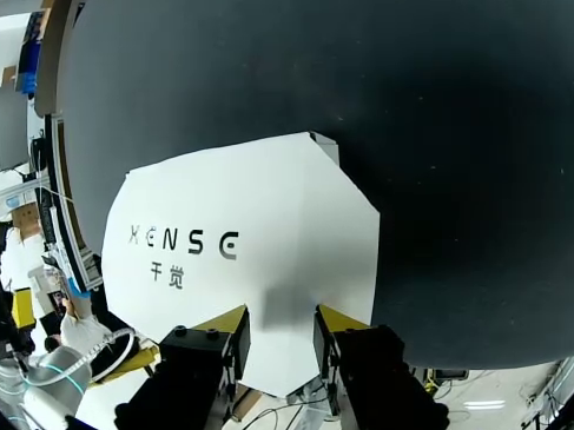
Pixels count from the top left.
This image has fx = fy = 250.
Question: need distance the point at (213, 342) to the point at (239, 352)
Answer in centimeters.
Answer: 1.6 cm

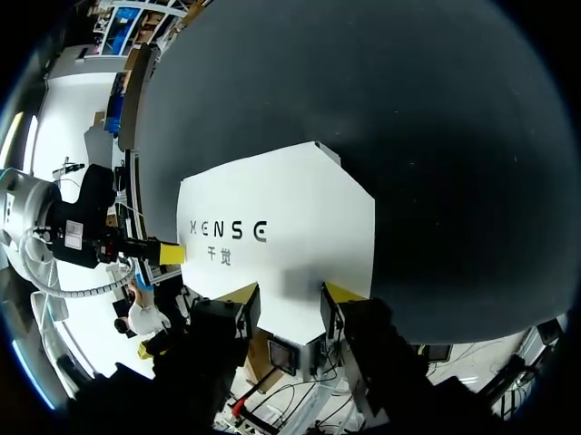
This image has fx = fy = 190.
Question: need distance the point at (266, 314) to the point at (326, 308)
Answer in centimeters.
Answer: 6.4 cm

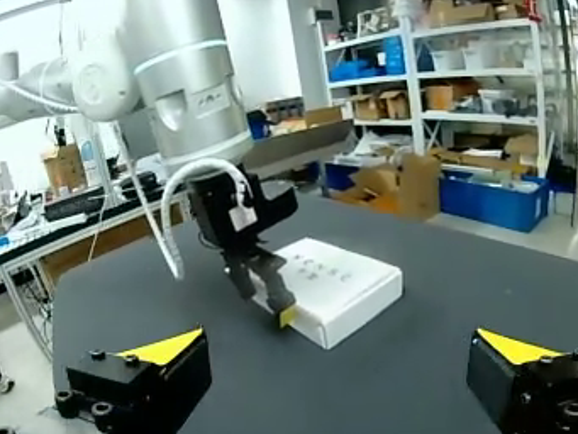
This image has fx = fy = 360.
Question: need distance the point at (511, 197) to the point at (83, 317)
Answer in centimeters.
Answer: 231.2 cm

